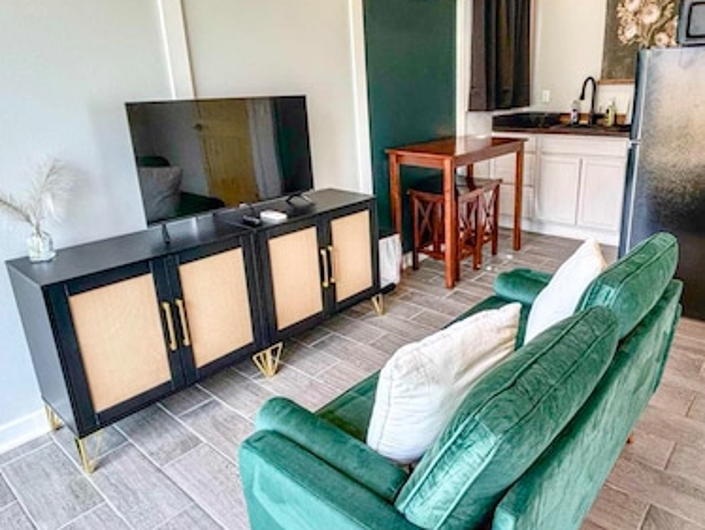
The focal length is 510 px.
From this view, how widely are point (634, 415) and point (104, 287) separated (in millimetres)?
1848

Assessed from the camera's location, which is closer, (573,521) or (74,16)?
(573,521)

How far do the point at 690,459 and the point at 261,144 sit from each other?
2.25 metres

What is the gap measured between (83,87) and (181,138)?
0.40 m

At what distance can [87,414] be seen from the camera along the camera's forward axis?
2.03 meters

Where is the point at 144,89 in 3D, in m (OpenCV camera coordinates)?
(-0.88, -0.77, 2.31)

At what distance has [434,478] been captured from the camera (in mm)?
919

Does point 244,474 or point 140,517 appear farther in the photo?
point 140,517

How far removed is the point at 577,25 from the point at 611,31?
1.03 ft

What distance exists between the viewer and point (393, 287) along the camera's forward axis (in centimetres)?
331

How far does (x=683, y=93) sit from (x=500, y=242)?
201 cm

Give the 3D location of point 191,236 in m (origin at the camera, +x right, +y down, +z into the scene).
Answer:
(-0.67, -0.13, 2.31)

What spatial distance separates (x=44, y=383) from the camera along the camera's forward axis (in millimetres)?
2190

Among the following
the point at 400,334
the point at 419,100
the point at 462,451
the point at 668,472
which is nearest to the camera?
the point at 462,451

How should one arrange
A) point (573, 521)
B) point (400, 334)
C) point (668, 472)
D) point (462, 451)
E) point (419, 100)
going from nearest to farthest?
point (462, 451) → point (573, 521) → point (668, 472) → point (400, 334) → point (419, 100)

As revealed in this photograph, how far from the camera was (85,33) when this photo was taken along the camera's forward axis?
83.1 inches

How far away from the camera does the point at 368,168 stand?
132 inches

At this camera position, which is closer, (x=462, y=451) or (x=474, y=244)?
(x=462, y=451)

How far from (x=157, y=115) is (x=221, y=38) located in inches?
24.6

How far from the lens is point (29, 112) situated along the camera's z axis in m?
2.06

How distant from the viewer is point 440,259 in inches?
149

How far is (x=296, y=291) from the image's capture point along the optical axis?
2.60m

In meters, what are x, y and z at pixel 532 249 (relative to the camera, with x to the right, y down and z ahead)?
(1.48, -0.13, 3.94)
